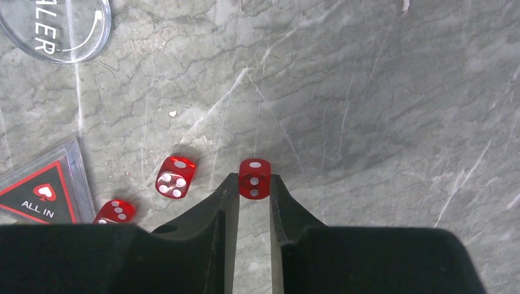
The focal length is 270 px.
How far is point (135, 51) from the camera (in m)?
0.131
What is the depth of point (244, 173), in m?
0.144
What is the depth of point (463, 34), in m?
0.134
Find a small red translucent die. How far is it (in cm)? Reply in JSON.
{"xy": [178, 168], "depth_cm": 14.3}
